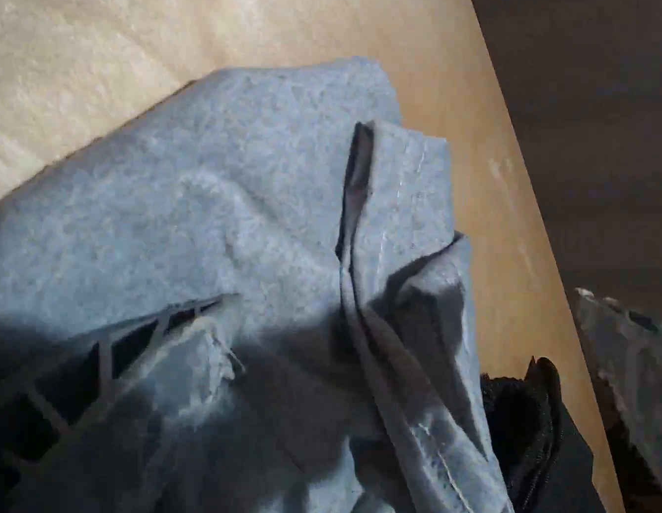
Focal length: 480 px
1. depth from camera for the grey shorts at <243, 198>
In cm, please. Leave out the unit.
12.8
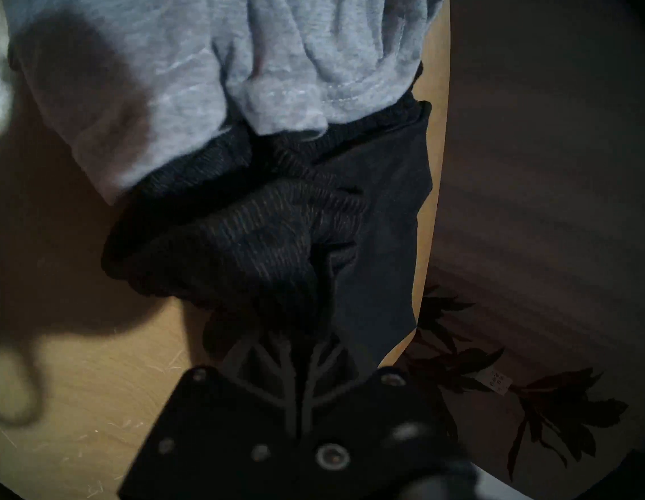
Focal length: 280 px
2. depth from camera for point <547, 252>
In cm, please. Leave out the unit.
82.2
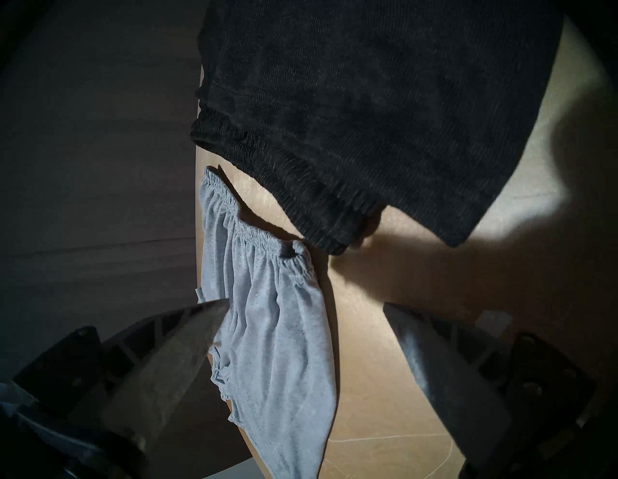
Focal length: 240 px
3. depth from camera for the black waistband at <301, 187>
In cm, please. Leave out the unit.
12.2
